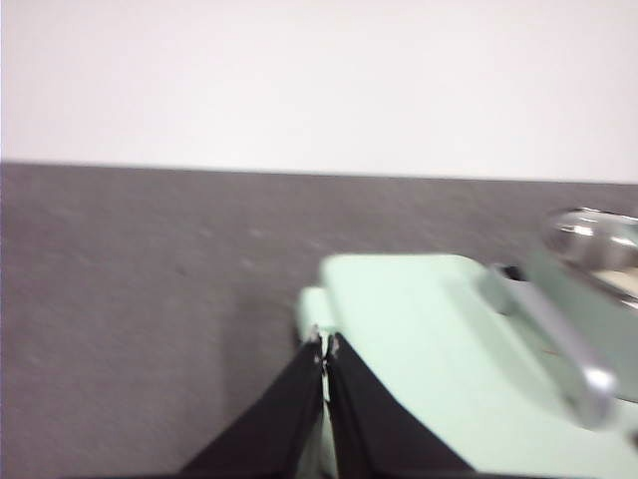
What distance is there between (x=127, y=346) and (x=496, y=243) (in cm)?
50.7

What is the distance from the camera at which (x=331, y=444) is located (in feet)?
0.955

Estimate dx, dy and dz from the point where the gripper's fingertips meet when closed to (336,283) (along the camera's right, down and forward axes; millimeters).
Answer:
(8, 9, 271)

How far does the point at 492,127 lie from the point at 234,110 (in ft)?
1.479

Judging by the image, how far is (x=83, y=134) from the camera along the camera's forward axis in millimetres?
667

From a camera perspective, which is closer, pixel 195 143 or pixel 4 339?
pixel 4 339

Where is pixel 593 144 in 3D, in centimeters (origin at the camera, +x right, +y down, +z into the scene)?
(51.4, -18.4, 87.5)

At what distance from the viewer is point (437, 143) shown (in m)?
0.801

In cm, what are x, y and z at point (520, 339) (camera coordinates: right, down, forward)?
(15.2, 7.8, 35.6)

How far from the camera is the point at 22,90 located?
62.0 cm

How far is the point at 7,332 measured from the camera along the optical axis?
0.407 meters

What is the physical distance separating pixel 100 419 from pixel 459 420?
0.267m

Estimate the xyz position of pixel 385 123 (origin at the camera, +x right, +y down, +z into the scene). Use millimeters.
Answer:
(99, -196, 759)

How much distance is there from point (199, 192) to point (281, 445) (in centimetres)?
63.9

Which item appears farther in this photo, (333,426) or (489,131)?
(489,131)

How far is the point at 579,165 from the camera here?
89.6 cm

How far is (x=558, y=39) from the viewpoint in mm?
748

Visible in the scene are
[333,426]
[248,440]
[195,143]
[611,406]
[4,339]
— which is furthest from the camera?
[195,143]

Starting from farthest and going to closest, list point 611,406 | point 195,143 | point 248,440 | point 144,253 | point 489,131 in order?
1. point 489,131
2. point 195,143
3. point 144,253
4. point 611,406
5. point 248,440

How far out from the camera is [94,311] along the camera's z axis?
0.443 meters

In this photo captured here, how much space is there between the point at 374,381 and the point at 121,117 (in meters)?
0.683

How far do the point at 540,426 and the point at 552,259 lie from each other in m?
0.144

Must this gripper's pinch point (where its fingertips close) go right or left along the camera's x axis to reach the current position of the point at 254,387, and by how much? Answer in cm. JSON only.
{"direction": "left", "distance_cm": 6.3}

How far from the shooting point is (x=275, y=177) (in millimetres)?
756

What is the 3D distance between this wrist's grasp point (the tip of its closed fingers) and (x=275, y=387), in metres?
0.034

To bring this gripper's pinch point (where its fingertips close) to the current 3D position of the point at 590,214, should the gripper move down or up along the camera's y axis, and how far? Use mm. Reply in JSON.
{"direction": "up", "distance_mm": 54}

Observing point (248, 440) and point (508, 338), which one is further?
point (508, 338)
